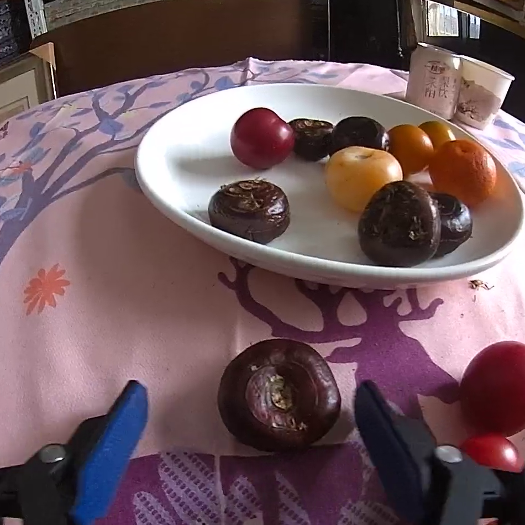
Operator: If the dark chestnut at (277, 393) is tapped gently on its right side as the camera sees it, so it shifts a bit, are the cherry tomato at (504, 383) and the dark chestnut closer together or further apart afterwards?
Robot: Further apart
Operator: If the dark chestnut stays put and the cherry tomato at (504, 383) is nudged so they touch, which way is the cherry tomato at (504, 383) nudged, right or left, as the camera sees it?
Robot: Left
